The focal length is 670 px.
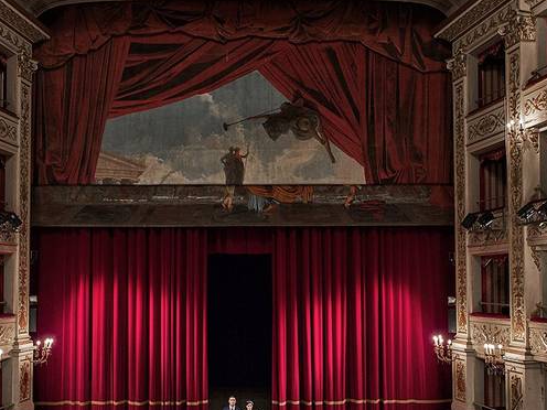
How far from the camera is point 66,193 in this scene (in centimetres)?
1520

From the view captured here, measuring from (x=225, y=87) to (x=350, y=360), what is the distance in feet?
23.4

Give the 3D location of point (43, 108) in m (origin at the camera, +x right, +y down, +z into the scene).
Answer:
(-5.41, -2.26, 15.61)

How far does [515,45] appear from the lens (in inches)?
515

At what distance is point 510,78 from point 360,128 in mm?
3786

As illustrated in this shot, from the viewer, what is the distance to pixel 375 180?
51.8ft

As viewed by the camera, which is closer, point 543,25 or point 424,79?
point 543,25

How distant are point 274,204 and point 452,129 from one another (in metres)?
4.50

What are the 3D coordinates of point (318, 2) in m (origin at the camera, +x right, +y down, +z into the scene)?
(1.04, -4.80, 16.29)

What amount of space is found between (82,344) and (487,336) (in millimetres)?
8906

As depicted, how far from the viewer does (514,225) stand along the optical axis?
12770 millimetres

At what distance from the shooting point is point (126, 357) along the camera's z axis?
15.4m

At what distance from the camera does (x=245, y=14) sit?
16217 mm

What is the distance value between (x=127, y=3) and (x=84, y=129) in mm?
3190

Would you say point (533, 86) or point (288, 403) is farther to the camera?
point (288, 403)

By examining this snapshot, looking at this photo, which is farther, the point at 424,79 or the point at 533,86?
the point at 424,79

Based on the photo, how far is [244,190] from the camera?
50.7ft

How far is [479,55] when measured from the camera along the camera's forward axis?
591 inches

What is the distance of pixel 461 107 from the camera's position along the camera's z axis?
1528 centimetres

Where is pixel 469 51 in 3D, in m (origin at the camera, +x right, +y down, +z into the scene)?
(4.22, -3.32, 14.97)

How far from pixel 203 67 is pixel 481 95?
6.34 metres
